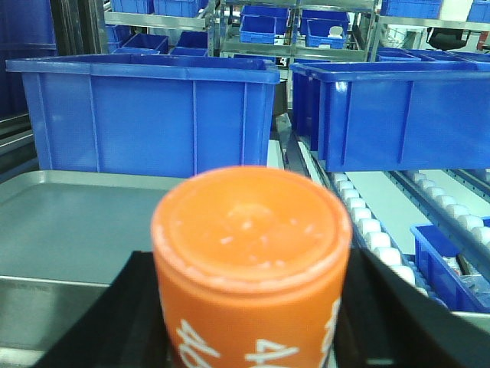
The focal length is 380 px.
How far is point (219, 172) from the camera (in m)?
0.096
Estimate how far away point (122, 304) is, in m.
0.084
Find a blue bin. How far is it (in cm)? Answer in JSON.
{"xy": [125, 113], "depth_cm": 51.0}
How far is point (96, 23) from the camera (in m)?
0.929
